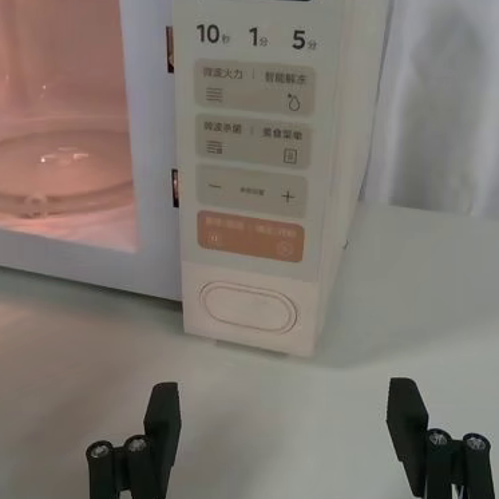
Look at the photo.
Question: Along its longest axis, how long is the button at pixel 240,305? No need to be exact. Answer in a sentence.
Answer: It's 0.06 metres long.

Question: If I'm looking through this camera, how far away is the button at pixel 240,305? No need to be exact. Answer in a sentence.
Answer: It's about 0.30 metres away.

